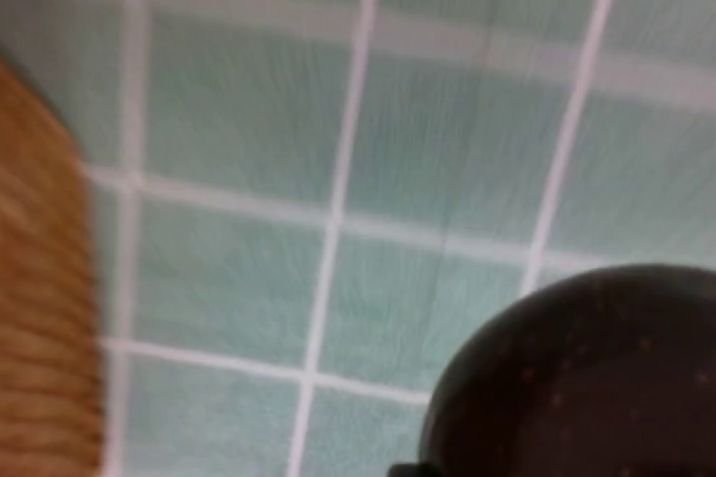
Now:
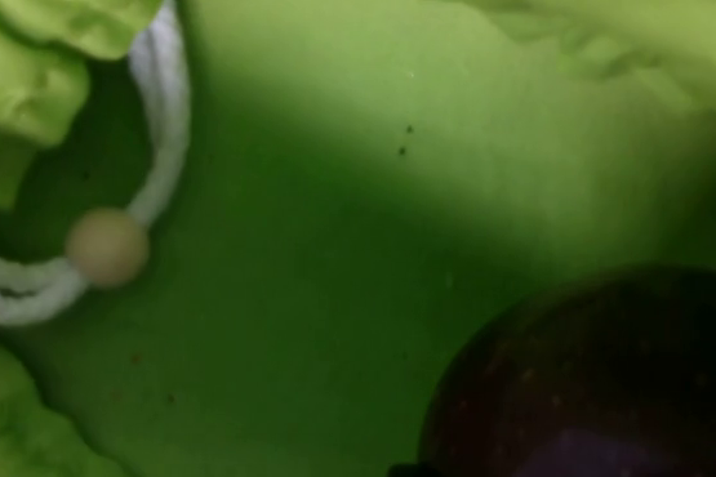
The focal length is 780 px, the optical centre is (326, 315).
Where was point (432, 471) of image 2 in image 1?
on the gripper
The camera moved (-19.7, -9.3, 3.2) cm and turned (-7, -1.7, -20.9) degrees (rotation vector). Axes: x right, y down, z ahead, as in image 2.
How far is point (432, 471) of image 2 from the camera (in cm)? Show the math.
Match in image 1: it moves with the camera, so can't triangulate
Depth by eye ≈ 11.1 cm
